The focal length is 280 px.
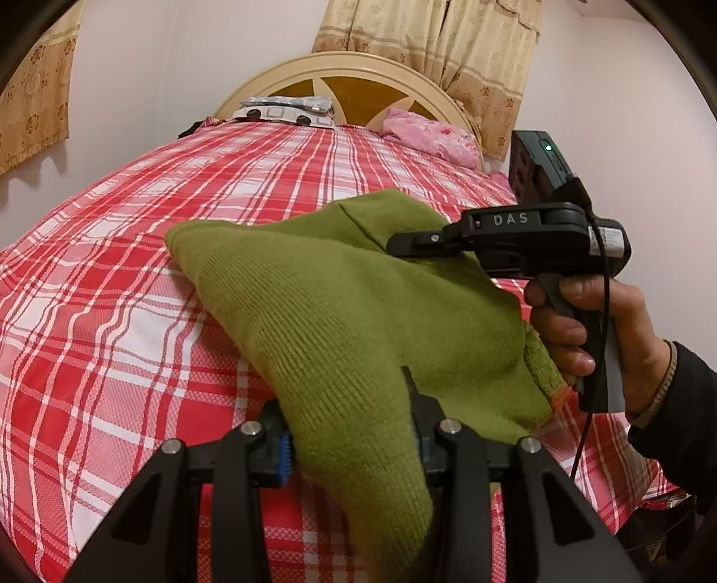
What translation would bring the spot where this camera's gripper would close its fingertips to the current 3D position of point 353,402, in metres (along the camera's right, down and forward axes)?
(0.001, -0.005, -0.050)

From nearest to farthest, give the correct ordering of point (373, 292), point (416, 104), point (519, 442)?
point (519, 442) → point (373, 292) → point (416, 104)

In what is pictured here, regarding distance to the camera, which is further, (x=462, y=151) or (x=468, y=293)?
(x=462, y=151)

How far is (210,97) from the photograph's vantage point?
4.147 feet

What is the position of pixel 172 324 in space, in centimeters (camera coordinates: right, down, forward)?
(-13.2, 1.4, 17.1)

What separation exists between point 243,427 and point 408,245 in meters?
0.16

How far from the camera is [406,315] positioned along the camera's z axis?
0.438 ft

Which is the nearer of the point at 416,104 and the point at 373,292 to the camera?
the point at 373,292

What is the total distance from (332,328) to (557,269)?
0.15 meters

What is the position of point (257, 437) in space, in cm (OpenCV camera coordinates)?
(-2.9, 4.1, 7.4)

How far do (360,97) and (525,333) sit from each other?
179.9cm

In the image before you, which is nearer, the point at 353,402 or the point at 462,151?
the point at 353,402

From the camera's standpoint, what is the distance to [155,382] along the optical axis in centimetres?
13.6

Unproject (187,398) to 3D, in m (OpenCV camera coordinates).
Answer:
(-0.098, 0.055, 0.135)

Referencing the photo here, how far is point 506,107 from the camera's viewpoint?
1354 millimetres

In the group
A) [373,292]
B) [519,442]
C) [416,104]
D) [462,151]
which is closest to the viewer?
[519,442]

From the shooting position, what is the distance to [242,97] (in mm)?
1283

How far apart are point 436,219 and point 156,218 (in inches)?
13.23

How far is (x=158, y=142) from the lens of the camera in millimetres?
1381

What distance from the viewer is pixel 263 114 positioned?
1.12 metres

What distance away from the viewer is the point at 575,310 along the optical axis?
0.14 meters

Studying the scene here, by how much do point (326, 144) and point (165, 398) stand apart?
90.6cm

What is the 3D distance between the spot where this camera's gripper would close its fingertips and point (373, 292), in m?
0.04

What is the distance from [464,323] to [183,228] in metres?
0.23

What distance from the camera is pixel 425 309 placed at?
0.458ft

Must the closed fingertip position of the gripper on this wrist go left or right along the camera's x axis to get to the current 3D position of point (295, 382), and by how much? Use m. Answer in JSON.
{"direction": "left", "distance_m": 0.018}

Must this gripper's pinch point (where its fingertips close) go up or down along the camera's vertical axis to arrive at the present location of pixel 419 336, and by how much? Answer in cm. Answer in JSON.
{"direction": "up", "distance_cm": 2.0}
